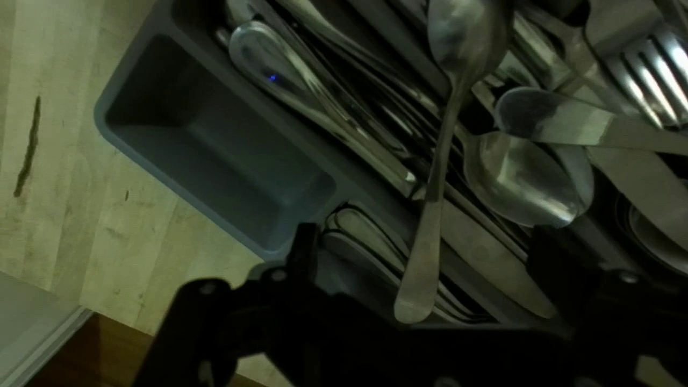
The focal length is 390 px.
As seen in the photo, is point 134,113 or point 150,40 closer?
point 150,40

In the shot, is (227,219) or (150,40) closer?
(150,40)

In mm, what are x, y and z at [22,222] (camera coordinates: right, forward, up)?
(-242, 295, -21)

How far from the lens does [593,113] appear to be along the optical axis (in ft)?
0.59

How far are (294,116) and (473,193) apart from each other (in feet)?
0.35

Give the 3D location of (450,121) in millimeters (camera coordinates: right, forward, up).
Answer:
(50, 192, 36)

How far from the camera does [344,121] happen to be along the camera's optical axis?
0.20m

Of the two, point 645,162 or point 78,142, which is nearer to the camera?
point 645,162

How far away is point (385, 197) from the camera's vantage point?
8.31 inches

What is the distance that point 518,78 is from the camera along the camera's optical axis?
188 mm

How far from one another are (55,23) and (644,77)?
30.7 centimetres

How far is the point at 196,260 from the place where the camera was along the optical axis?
29.3 centimetres

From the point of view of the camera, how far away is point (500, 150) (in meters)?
0.20

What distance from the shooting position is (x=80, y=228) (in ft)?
0.96

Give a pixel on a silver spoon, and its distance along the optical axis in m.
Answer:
(429, 226), 0.209 m

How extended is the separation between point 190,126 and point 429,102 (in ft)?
0.47

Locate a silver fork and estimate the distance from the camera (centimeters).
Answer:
(629, 41), 17.1 centimeters

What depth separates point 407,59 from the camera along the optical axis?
0.18 meters

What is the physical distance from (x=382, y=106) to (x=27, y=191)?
0.26m
